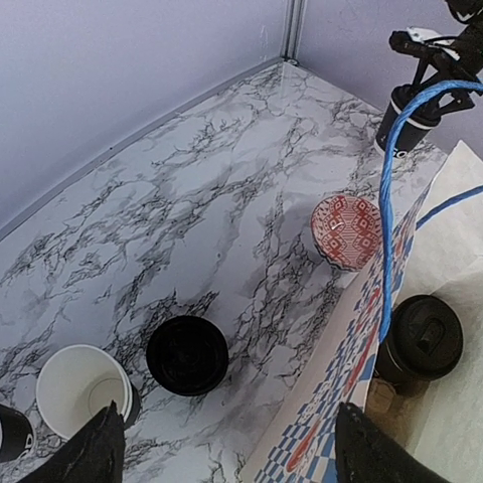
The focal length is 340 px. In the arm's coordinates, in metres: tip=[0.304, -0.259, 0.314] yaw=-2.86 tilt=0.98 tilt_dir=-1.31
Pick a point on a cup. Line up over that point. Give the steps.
Cup: at (14, 437)
Where the gripper would land: (223, 432)
Error right in the picture ≈ -0.229 m
Error up in the picture ≈ -0.029 m
Picture right, in the arm's axes = (cos(yaw), sin(yaw)) = (cos(-2.86), sin(-2.86)) = (-0.961, -0.278)
Picture up, in the arm's axes = (-sin(yaw), cos(yaw)) = (0.278, -0.961)
Move = error right · picture right + error up · picture up = -0.229 · (-0.961, -0.278) + (-0.029) · (0.278, -0.961) = (0.212, 0.092) m
Target = tip + move = (0.304, -0.259) + (0.212, 0.092) = (0.516, -0.167) m
Distance to move = √(0.212² + 0.092²) = 0.231 m
Lined up before the move (within 0.02 m)? 0.231 ≥ 0.02, so no
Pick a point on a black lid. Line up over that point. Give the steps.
Black lid: at (186, 354)
Where the gripper would land: (223, 432)
Error right in the picture ≈ -0.041 m
Error up in the picture ≈ 0.088 m
Picture right, in the arm's axes = (cos(yaw), sin(yaw)) = (cos(-2.86), sin(-2.86)) = (-0.961, -0.278)
Picture up, in the arm's axes = (-sin(yaw), cos(yaw)) = (0.278, -0.961)
Move = error right · picture right + error up · picture up = -0.041 · (-0.961, -0.278) + 0.088 · (0.278, -0.961) = (0.064, -0.073) m
Target = tip + move = (0.304, -0.259) + (0.064, -0.073) = (0.368, -0.332) m
Distance to move = √(0.064² + (-0.073)²) = 0.097 m
Lined up before the move (within 0.02 m)? 0.097 ≥ 0.02, so no
